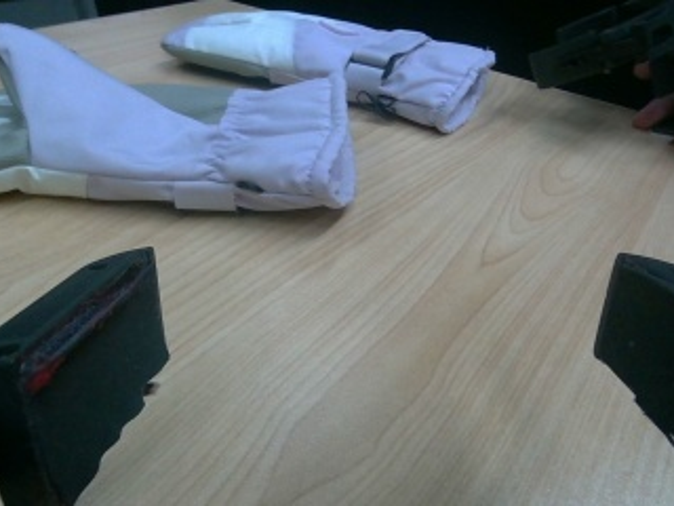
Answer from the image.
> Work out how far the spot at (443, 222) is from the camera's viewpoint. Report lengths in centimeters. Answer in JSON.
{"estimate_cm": 22.1}
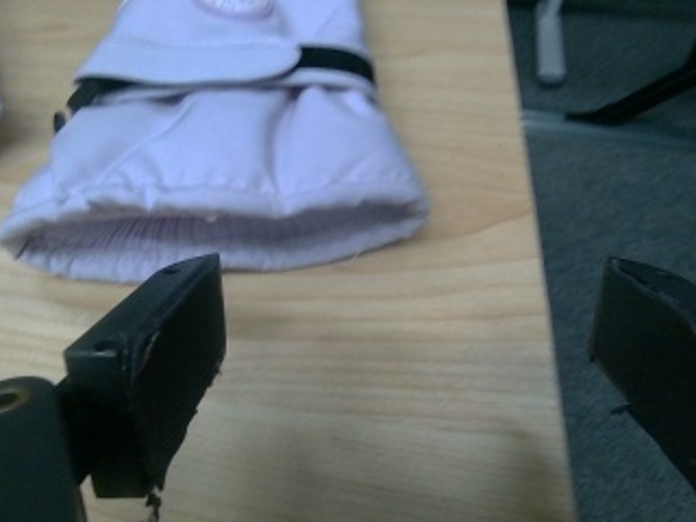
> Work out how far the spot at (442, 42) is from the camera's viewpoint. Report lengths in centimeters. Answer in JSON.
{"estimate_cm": 23.4}
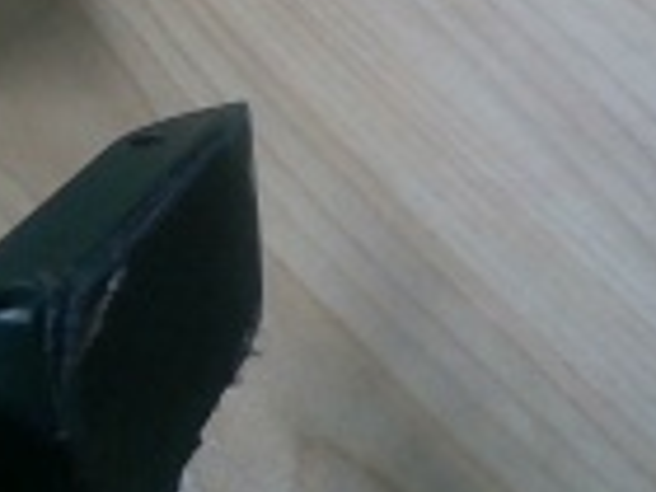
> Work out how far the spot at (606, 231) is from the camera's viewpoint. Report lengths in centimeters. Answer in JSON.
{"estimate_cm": 12.9}
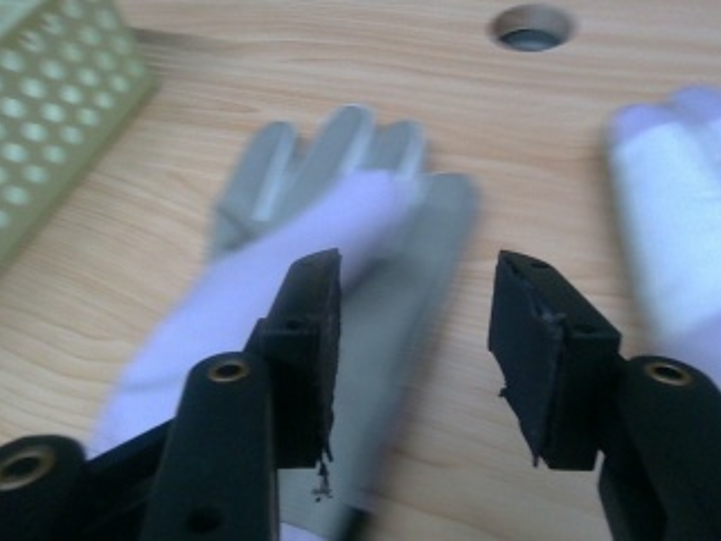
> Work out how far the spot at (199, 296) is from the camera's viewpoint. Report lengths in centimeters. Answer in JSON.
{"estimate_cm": 18.3}
